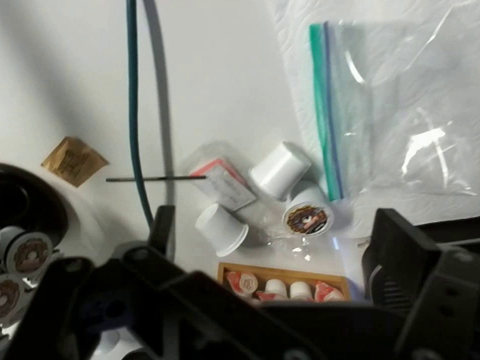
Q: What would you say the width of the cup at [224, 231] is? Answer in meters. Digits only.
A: 0.039
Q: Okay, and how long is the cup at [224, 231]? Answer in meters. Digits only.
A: 0.057
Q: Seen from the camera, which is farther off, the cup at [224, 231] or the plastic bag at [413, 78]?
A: cup
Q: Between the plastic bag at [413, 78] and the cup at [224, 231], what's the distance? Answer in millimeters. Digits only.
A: 236
